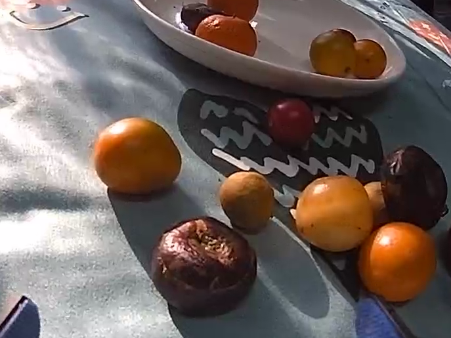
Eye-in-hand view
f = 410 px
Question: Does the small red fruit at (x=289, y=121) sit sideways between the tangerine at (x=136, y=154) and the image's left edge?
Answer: No.

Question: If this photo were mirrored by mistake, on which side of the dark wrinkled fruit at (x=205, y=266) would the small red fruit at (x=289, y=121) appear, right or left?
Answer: Left.

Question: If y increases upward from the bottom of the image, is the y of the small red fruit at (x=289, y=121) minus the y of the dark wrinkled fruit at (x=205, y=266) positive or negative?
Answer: Positive.

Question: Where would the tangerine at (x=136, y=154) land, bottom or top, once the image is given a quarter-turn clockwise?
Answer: Top.

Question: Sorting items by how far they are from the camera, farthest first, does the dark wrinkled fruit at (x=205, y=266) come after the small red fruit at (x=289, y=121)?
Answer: Yes.

